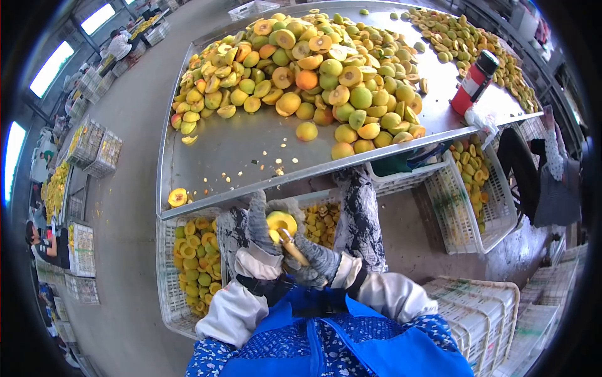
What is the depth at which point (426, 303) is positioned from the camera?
9.18 inches

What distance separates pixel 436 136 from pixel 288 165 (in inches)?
16.18

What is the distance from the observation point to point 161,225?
653 mm

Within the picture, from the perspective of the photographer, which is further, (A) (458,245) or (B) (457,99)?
(A) (458,245)

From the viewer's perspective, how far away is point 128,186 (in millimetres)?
1019

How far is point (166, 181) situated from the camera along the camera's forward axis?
0.511 meters

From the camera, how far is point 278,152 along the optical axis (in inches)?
20.18

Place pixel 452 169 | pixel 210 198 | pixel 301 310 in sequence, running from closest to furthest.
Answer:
1. pixel 301 310
2. pixel 210 198
3. pixel 452 169

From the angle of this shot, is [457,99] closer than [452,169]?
Yes

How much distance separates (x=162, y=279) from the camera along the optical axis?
0.571m

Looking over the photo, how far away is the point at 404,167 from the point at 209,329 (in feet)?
2.215

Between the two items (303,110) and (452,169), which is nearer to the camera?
(303,110)

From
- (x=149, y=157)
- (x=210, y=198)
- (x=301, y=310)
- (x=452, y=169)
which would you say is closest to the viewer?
(x=301, y=310)

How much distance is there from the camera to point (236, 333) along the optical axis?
0.230 m

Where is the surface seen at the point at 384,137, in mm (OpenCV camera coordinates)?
(220, -124, 460)

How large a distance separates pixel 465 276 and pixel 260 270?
109.0cm

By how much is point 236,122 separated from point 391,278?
2.003ft

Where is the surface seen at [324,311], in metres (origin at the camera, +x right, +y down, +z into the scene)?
(0.046, 0.239, 0.309)

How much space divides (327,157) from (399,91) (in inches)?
12.07

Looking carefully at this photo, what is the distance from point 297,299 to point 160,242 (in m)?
0.634

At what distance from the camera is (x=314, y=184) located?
0.887m

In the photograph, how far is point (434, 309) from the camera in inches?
9.31

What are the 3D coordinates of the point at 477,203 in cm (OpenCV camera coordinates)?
(88.5, 8.9, 65.2)
